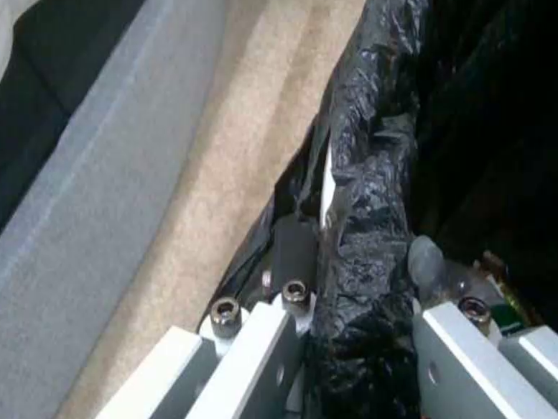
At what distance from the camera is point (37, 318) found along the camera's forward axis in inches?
16.05

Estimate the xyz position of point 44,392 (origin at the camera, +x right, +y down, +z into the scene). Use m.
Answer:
(-0.286, 0.168, 0.442)

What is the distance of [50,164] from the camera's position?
1.332 ft

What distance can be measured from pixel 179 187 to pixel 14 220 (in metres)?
0.25

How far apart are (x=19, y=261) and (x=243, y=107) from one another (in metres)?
0.39

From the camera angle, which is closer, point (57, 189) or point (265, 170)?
point (57, 189)

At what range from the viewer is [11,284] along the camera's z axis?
14.66 inches

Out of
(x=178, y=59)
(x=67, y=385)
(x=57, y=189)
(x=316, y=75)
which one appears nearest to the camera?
(x=57, y=189)

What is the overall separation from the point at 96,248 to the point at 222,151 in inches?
9.30

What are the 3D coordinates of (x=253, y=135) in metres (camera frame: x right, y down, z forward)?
(-0.045, -0.099, 0.623)

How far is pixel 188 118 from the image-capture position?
2.014ft

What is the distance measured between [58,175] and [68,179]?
0.034 feet

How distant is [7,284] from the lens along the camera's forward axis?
1.211 ft

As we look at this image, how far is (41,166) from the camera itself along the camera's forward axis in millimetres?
401

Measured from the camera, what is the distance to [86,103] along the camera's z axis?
1.449 ft

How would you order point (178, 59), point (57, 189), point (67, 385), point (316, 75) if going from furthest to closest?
point (316, 75)
point (178, 59)
point (67, 385)
point (57, 189)

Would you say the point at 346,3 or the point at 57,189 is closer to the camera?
the point at 57,189

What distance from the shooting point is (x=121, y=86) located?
0.47m

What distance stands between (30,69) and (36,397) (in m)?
0.29

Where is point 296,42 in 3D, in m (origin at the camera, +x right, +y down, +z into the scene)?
(0.037, -0.255, 0.711)

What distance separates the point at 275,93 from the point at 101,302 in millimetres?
388

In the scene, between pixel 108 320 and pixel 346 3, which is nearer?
pixel 108 320

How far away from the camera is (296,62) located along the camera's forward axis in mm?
685
